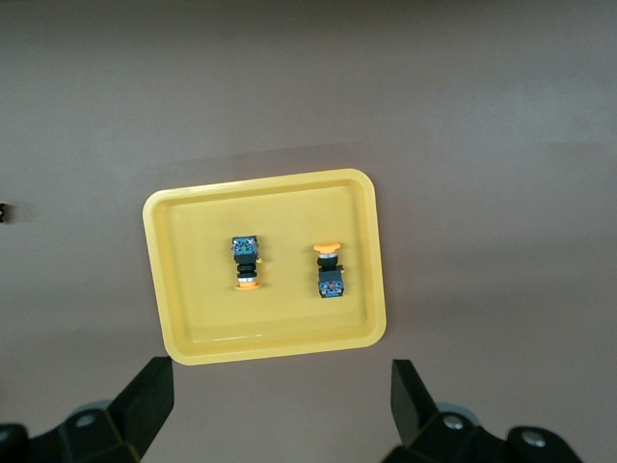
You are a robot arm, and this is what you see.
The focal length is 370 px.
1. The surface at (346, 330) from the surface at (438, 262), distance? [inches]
6.9 in.
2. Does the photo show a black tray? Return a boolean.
False
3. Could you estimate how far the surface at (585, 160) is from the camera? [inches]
21.7 in.
